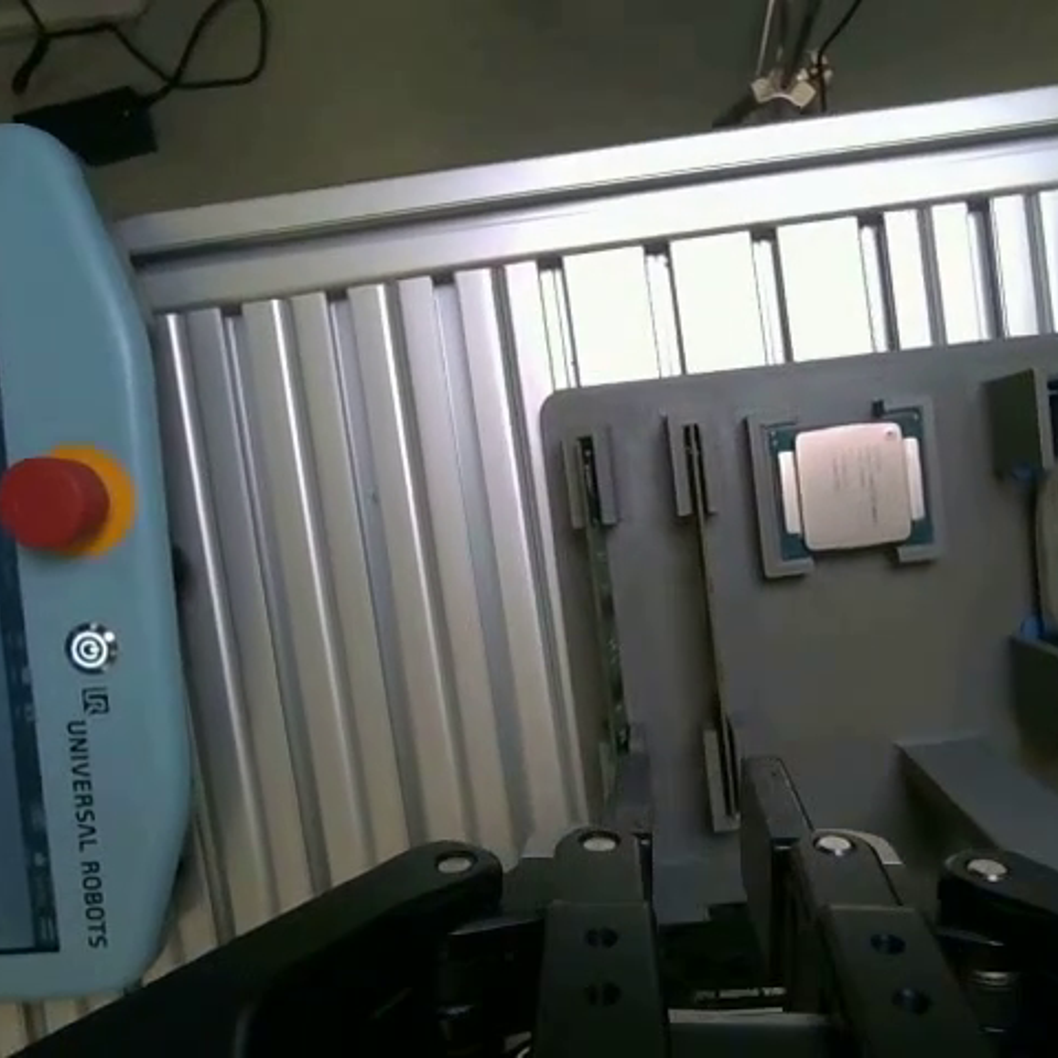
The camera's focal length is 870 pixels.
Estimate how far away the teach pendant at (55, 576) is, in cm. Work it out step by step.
Physical size ≈ 29.2 cm
Edge pixels: (55, 139), (55, 997)
Size in the image = 997 - 139 = 858 px
Distance from the camera = focal length × physical size / size in the image = 870 × 29.2 / 858 = 29.6 cm
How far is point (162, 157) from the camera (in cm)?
117.5
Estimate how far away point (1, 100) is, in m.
1.18
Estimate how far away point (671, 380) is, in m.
0.32
